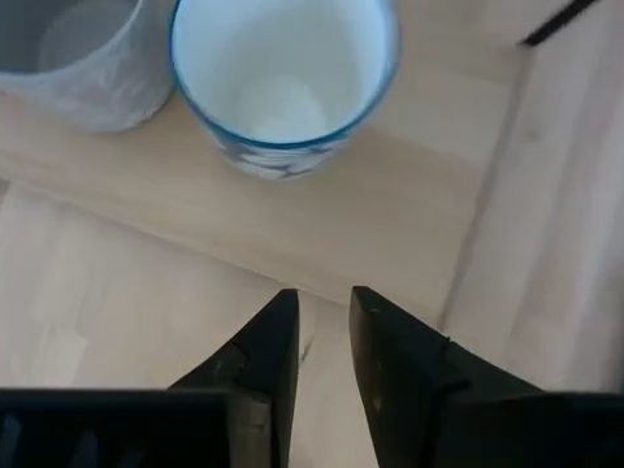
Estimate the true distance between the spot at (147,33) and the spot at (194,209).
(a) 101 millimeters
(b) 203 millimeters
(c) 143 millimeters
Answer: (a) 101 millimeters
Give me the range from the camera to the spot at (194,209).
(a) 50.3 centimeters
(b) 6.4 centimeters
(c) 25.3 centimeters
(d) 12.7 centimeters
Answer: (c) 25.3 centimeters
